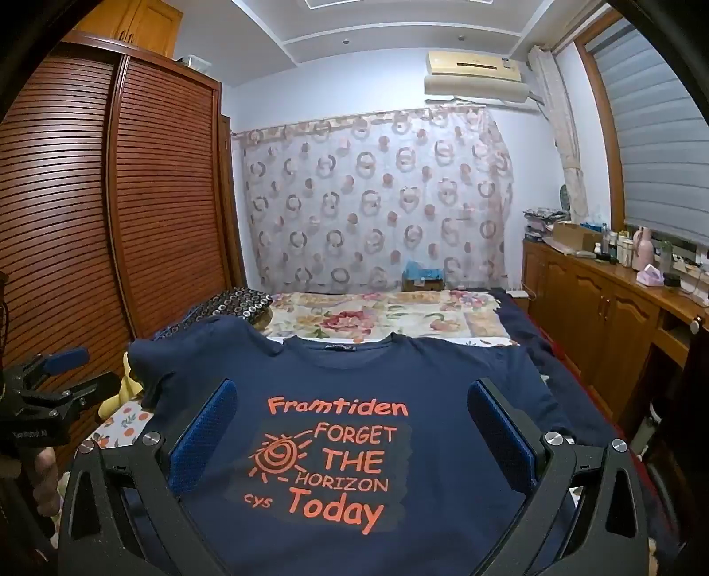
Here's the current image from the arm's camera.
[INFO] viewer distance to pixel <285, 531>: 0.19 m
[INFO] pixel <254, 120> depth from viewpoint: 2.07 m
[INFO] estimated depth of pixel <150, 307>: 0.90 m
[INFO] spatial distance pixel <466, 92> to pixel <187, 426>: 2.51 m
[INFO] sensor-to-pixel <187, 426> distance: 0.08 m
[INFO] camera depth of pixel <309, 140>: 2.06 m
